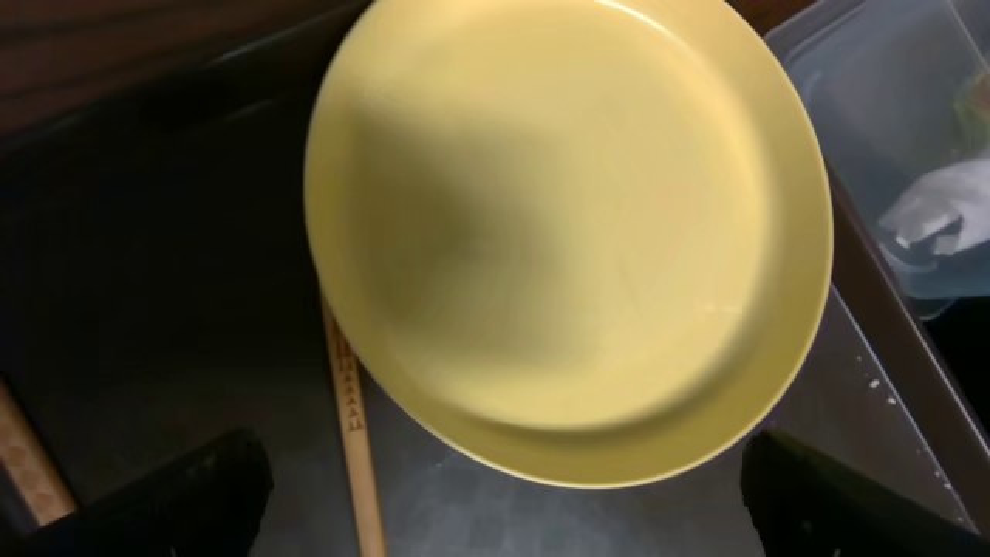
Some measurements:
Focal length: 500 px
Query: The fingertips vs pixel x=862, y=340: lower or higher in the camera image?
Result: The fingertips are lower in the camera image.
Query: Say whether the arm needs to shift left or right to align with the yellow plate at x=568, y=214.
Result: For the yellow plate, it's right.
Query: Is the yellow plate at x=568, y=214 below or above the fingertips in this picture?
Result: In the picture, the yellow plate at x=568, y=214 is above the fingertips.
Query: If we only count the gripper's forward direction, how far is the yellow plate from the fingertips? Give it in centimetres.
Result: The yellow plate is 9.8 cm ahead.
